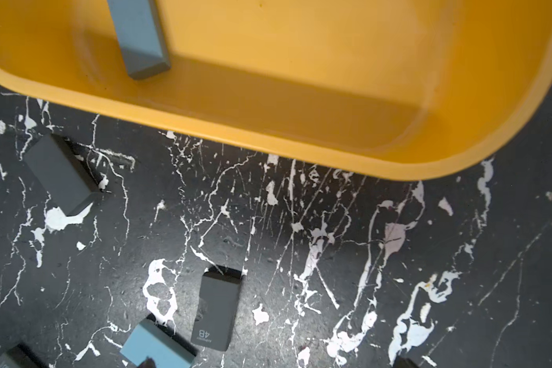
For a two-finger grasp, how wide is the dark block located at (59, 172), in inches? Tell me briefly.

In reality, the dark block located at (59, 172) is 1.1 inches wide.

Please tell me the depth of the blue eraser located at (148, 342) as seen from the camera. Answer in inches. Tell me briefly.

The camera sees the blue eraser located at (148, 342) at a depth of 6.9 inches.

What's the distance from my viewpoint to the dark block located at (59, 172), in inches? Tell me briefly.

The z-distance from the camera to the dark block located at (59, 172) is 6.6 inches.

